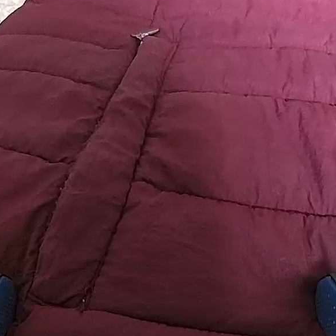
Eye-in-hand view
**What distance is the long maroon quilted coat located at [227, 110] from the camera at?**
15.1 cm

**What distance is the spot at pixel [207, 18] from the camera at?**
20.0 cm

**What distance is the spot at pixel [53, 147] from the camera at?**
13.8 cm

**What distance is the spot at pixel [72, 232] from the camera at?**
11.6 cm

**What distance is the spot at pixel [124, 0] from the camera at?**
21.4 cm

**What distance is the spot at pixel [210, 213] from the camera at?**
12.2 cm

